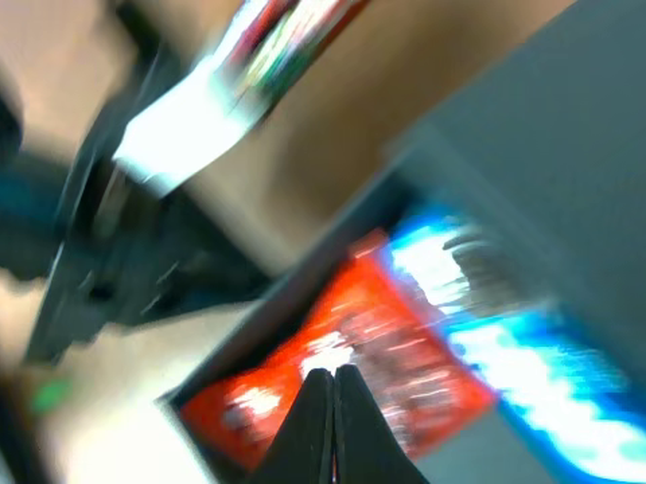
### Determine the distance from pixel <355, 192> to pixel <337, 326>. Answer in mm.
91 millimetres

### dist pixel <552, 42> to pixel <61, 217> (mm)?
235 millimetres

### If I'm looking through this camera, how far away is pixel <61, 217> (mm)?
171 millimetres

